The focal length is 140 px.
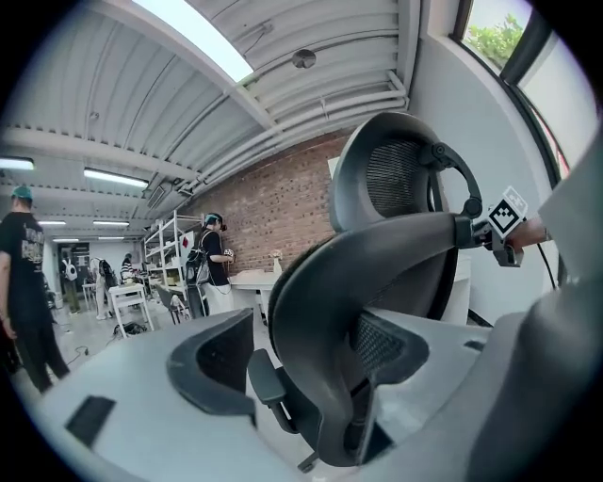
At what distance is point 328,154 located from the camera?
1.718 meters

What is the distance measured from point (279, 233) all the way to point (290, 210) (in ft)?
1.203

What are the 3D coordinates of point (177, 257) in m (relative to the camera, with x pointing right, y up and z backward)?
(-2.099, -0.307, -1.927)

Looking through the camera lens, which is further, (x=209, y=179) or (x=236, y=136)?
(x=209, y=179)

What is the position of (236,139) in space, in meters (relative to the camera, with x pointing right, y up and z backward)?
(-1.084, 1.612, -1.908)

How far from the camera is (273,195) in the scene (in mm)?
2012

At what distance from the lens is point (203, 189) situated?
2.452m

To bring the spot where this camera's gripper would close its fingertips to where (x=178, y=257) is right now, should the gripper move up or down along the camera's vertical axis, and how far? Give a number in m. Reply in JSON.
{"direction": "down", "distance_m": 0.253}

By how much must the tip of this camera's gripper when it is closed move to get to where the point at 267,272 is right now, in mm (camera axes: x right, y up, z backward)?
(-516, -418, -1839)

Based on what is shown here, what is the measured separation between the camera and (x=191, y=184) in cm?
224.0

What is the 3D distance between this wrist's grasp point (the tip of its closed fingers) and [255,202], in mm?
2238

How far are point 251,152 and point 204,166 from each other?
4.171ft

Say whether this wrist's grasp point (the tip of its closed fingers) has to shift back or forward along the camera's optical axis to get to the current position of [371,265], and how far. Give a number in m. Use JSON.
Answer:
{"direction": "back", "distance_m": 0.042}

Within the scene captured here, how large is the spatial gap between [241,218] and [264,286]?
1.314m

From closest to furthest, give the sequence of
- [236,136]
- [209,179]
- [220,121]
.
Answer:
[220,121], [236,136], [209,179]

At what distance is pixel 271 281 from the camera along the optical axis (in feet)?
4.758

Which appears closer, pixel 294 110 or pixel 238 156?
pixel 294 110

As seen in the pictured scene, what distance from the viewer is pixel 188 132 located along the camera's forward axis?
144.3 cm

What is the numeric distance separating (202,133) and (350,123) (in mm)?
2119

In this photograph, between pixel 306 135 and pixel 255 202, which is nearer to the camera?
pixel 306 135

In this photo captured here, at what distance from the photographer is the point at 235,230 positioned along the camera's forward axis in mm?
2290

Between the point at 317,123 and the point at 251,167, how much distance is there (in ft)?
4.186

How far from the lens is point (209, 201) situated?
255.8cm

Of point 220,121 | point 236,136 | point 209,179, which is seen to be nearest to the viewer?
point 220,121

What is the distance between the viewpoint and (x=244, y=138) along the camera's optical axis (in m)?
1.938

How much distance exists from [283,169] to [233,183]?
102.4cm

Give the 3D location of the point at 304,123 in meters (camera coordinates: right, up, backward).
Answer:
(0.021, 1.475, -1.528)
